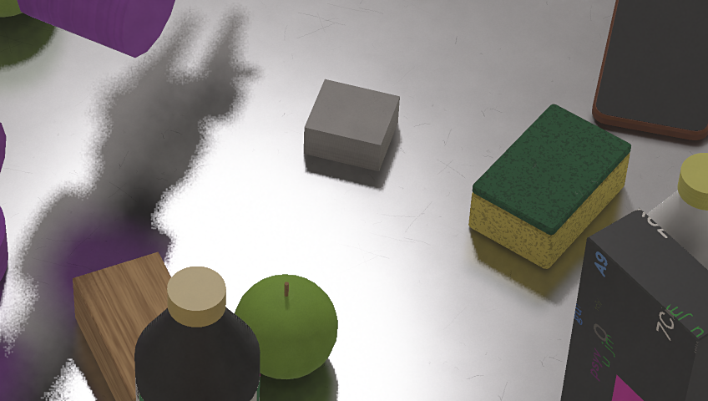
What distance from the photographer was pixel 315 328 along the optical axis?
1.41 metres

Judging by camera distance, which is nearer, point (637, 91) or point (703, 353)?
point (703, 353)

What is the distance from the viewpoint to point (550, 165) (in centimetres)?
151.9

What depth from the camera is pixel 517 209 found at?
1494 millimetres

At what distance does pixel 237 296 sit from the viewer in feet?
4.89

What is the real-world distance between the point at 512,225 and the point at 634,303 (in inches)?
9.03

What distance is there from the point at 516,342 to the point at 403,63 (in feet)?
0.80

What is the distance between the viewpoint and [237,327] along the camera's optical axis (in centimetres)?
128.9

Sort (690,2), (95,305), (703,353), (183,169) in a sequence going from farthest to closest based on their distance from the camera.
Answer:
(690,2) > (183,169) > (95,305) > (703,353)

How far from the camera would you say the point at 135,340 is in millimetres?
1415

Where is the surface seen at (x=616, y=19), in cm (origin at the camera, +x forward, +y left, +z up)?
(165.3, -17.5, 12.0)

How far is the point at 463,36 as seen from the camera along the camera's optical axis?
5.410 feet

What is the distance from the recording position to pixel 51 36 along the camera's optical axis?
1.63 metres

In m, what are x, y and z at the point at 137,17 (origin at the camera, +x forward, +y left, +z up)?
(1.450, 0.126, 0.106)

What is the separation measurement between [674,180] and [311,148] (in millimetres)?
230

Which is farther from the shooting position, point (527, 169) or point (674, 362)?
point (527, 169)

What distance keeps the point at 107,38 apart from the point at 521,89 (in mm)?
304
